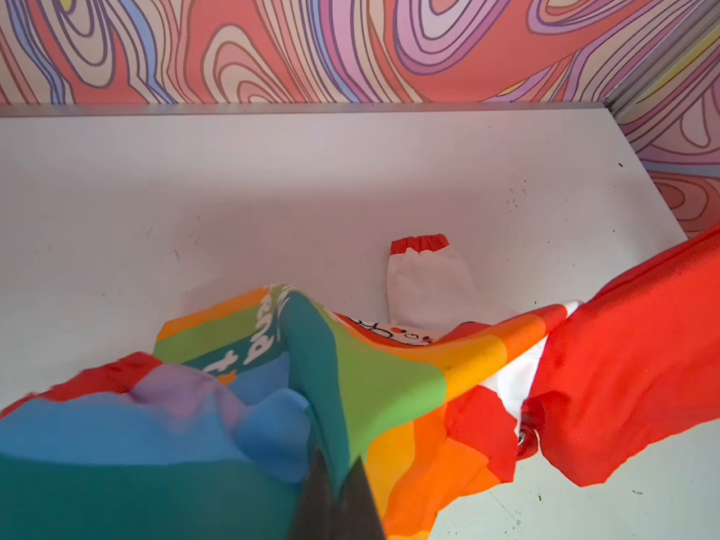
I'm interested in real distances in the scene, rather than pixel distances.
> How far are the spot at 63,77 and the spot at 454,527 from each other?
0.688 metres
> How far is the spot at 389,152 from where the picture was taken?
0.580 metres
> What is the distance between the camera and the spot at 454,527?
0.404 metres
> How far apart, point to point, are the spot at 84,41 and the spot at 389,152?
0.427 metres
